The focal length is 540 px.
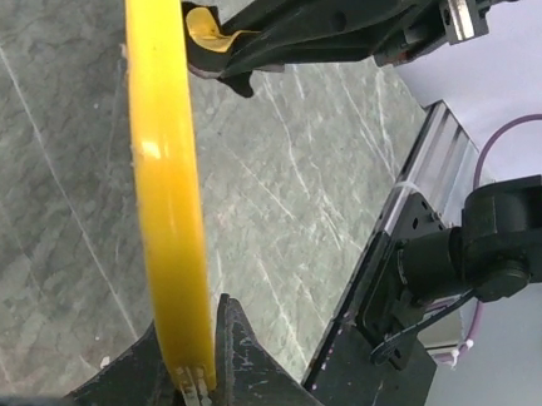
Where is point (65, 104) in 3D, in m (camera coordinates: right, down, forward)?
(-0.134, -0.064, 0.350)

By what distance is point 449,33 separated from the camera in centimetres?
21.1

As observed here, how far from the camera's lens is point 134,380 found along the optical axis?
3.29 inches

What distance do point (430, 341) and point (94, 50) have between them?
1.345ft

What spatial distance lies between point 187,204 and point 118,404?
1.24 inches

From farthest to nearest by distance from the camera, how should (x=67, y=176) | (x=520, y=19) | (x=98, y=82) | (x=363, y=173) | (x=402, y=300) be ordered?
(x=520, y=19)
(x=363, y=173)
(x=402, y=300)
(x=98, y=82)
(x=67, y=176)

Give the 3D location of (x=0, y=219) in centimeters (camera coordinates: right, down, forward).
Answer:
(-15.3, 0.9, 29.5)

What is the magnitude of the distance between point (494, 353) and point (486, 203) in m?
0.255

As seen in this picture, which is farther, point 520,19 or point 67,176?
point 520,19

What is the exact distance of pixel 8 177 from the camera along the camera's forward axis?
0.307m

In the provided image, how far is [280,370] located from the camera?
91 millimetres

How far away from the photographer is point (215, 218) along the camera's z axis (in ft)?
1.333

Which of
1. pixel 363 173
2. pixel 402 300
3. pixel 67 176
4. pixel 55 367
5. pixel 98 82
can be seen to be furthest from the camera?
pixel 363 173

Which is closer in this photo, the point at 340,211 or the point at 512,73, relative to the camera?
the point at 340,211

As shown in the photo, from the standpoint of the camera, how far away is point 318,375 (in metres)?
0.423

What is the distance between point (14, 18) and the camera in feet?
1.129

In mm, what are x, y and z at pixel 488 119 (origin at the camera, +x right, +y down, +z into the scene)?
(283, -107, 737)

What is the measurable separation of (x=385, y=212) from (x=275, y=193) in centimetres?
15.6

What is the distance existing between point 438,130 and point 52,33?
493 millimetres

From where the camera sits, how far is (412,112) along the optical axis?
67.6 cm

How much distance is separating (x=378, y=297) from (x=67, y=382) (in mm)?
293

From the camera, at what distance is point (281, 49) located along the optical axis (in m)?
0.269

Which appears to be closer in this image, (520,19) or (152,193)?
(152,193)
